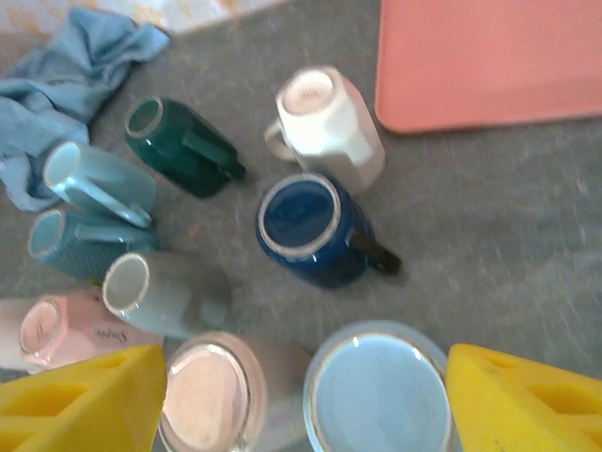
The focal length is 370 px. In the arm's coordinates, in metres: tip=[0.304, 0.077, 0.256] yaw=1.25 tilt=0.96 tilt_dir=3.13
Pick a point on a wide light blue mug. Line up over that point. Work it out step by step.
Wide light blue mug: at (377, 395)
Spot straight below the gripper: (405, 381)
Error right in the image ~ -0.017 m
Error up in the image ~ -0.008 m
Image right, in the arm's axes = (cos(yaw), sin(yaw)) = (cos(1.25), sin(1.25)) = (0.315, 0.949)
Image up, in the arm's axes = (-sin(yaw), cos(yaw)) = (-0.949, 0.315)
Move = error right * image right + error up * image up = -0.017 * (0.315, 0.949) + (-0.008) * (-0.949, 0.315) = (0.002, -0.019) m
New position = tip + move = (0.304, 0.077) + (0.002, -0.019) = (0.306, 0.058) m
Length of the move = sqrt(0.002**2 + (-0.019)**2) = 0.019 m
Already lined up (within 0.02 m)? 0.019 < 0.02, so yes
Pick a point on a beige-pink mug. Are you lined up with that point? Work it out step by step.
Beige-pink mug: at (209, 395)
Spot straight below the gripper: (405, 381)
Error right in the image ~ -0.120 m
Error up in the image ~ -0.008 m
Image right, in the arm's axes = (cos(yaw), sin(yaw)) = (cos(1.25), sin(1.25)) = (0.315, 0.949)
Image up, in the arm's axes = (-sin(yaw), cos(yaw)) = (-0.949, 0.315)
Move = error right * image right + error up * image up = -0.120 * (0.315, 0.949) + (-0.008) * (-0.949, 0.315) = (-0.030, -0.116) m
New position = tip + move = (0.304, 0.077) + (-0.030, -0.116) = (0.274, -0.039) m
Length of the move = sqrt((-0.030)**2 + (-0.116)**2) = 0.120 m
Lined up (within 0.02 m)? 0.120 >= 0.02, so no
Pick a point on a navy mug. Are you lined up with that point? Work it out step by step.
Navy mug: at (306, 226)
Spot straight below the gripper: (405, 381)
Error right in the image ~ -0.062 m
Error up in the image ~ 0.112 m
Image right, in the arm's axes = (cos(yaw), sin(yaw)) = (cos(1.25), sin(1.25)) = (0.315, 0.949)
Image up, in the arm's axes = (-sin(yaw), cos(yaw)) = (-0.949, 0.315)
Move = error right * image right + error up * image up = -0.062 * (0.315, 0.949) + 0.112 * (-0.949, 0.315) = (-0.126, -0.024) m
New position = tip + move = (0.304, 0.077) + (-0.126, -0.024) = (0.178, 0.053) m
Length of the move = sqrt((-0.126)**2 + (-0.024)**2) = 0.128 m
Lined up (within 0.02 m)? 0.128 >= 0.02, so no
